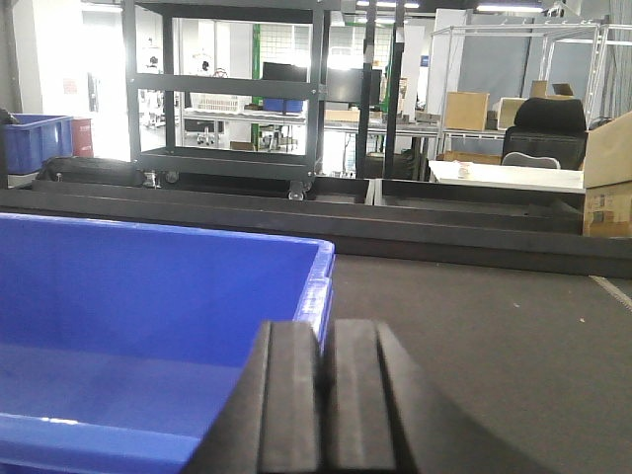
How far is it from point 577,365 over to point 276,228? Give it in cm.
60.3 cm.

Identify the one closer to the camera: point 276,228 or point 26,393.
Point 26,393.

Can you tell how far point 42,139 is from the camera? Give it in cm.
164.1 cm.

